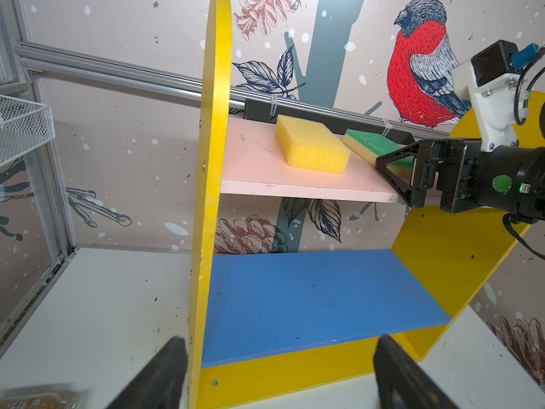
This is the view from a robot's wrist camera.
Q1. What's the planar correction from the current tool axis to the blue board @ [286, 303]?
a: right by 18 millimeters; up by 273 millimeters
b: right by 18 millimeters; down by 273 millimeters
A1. b

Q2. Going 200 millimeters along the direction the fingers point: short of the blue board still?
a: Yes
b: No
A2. a

